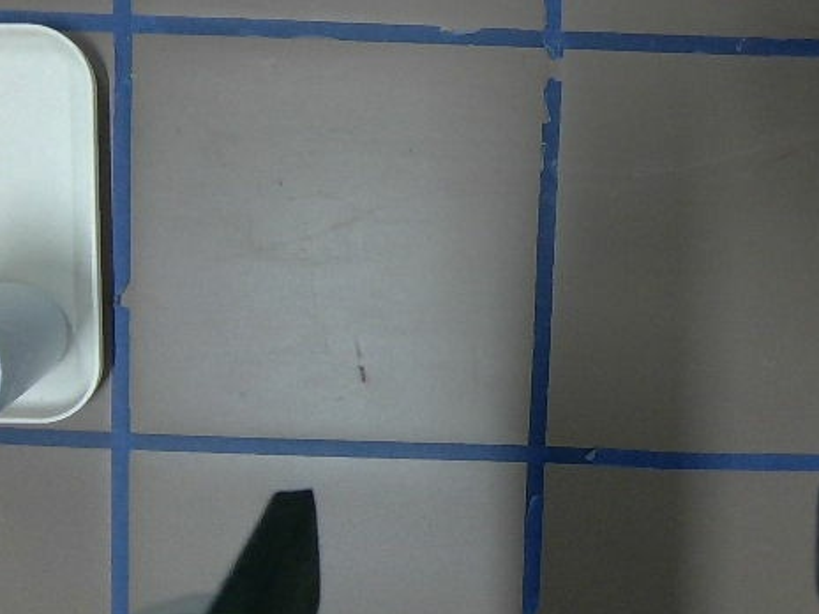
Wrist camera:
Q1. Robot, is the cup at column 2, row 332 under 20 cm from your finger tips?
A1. No.

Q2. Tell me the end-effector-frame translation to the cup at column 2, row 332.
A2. Left by 25.5 cm, down by 2.8 cm, forward by 23.2 cm.

